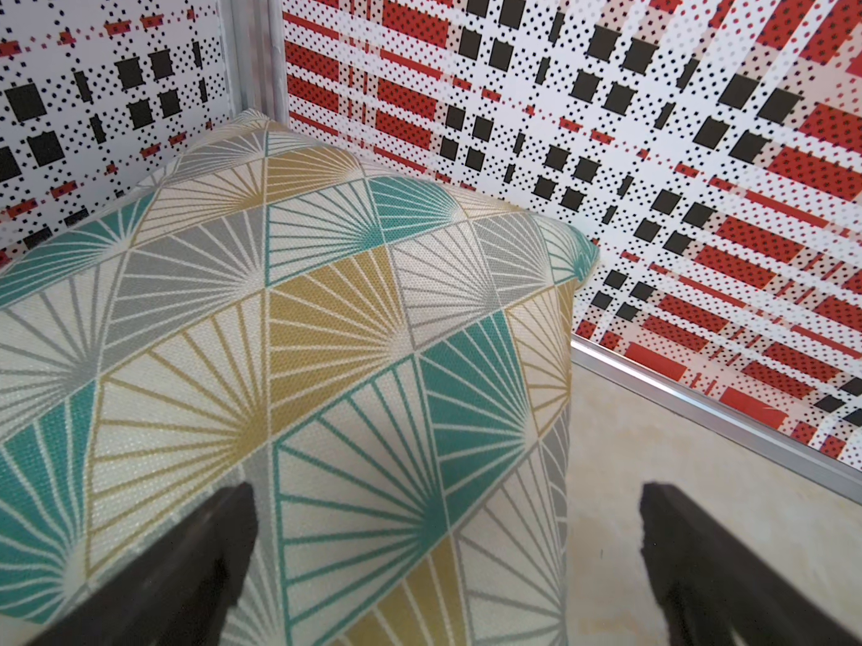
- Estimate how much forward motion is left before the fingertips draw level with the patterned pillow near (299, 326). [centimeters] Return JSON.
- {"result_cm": 10.8}
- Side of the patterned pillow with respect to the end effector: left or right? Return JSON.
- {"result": "left"}
